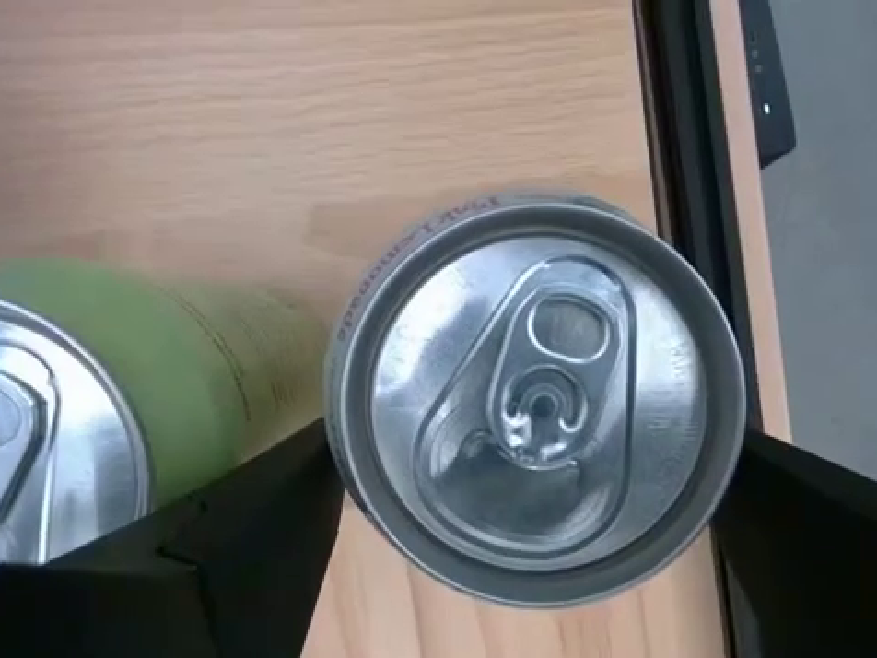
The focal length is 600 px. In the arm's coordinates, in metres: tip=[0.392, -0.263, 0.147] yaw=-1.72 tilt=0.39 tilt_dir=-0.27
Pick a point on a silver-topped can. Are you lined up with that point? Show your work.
Silver-topped can: at (533, 424)
Spot straight below the gripper: (530, 438)
Error right in the image ≈ -0.003 m
Error up in the image ≈ 0.005 m
Image right, in the arm's axes = (cos(yaw), sin(yaw)) = (cos(-1.72), sin(-1.72)) = (-0.149, -0.989)
Image up, in the arm's axes = (-sin(yaw), cos(yaw)) = (0.989, -0.149)
Move = error right × image right + error up × image up = -0.003 × (-0.149, -0.989) + 0.005 × (0.989, -0.149) = (0.005, 0.002) m
Target = tip + move = (0.392, -0.263) + (0.005, 0.002) = (0.397, -0.261) m
Length of the move = √(0.005² + 0.002²) = 0.005 m
Lined up (within 0.02 m)? 0.005 < 0.02, so yes
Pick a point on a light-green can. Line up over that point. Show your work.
Light-green can: at (166, 360)
Spot straight below the gripper: (530, 438)
Error right in the image ≈ -0.058 m
Error up in the image ≈ 0.014 m
Image right, in the arm's axes = (cos(yaw), sin(yaw)) = (cos(-1.72), sin(-1.72)) = (-0.149, -0.989)
Image up, in the arm's axes = (-sin(yaw), cos(yaw)) = (0.989, -0.149)
Move = error right × image right + error up × image up = -0.058 × (-0.149, -0.989) + 0.014 × (0.989, -0.149) = (0.022, 0.055) m
Target = tip + move = (0.392, -0.263) + (0.022, 0.055) = (0.414, -0.208) m
Length of the move = √(0.022² + 0.055²) = 0.059 m
Lined up to begin with (within 0.02 m)? 0.059 ≥ 0.02, so no
